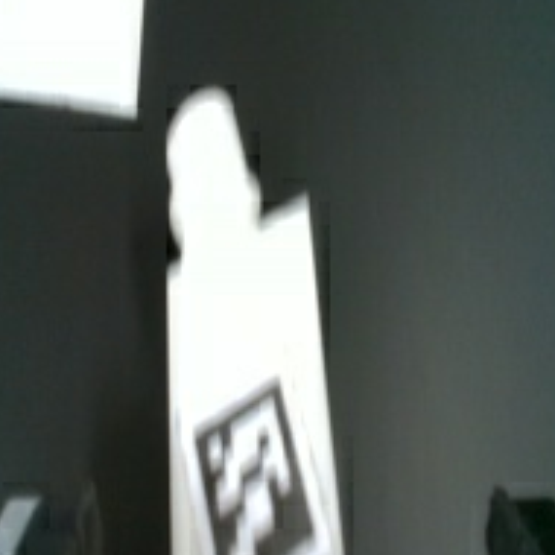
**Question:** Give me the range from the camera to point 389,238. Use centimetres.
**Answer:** 15.6 cm.

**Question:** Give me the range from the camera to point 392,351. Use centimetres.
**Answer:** 14.6 cm.

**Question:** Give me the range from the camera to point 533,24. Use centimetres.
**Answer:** 19.4 cm.

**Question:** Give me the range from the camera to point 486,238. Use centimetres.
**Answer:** 16.3 cm.

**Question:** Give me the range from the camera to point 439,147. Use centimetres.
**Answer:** 16.9 cm.

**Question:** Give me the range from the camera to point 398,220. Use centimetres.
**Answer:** 15.8 cm.

